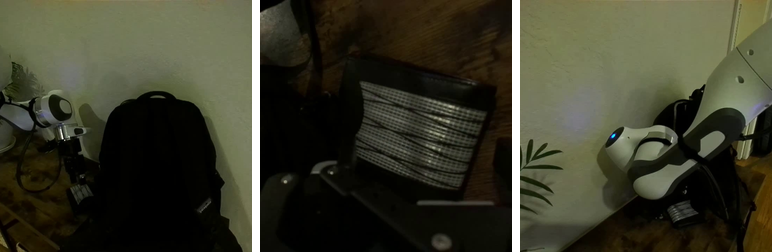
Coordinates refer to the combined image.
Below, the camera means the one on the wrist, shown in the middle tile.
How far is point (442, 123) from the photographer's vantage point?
0.561ft

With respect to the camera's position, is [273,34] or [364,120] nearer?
[364,120]

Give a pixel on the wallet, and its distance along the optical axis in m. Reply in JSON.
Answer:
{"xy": [412, 129], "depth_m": 0.180}

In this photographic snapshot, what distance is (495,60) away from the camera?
17.1 cm

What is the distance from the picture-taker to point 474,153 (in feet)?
0.589

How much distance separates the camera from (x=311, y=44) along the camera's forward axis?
0.830 ft

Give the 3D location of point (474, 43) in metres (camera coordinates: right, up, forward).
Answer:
(0.060, 0.056, 0.176)

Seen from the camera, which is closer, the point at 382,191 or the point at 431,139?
the point at 382,191

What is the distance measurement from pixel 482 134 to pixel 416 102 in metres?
0.050

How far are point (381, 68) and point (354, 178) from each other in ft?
0.344

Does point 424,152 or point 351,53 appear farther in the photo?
point 351,53

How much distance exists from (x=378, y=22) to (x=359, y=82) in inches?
2.12

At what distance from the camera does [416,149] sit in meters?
0.181

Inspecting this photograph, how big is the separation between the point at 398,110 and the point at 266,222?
0.120 m

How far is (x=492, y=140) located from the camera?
18.2 cm

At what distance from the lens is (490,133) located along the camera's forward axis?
0.181 meters

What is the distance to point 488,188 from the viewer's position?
0.620ft

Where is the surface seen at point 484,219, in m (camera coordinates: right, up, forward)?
(0.034, -0.032, 0.090)
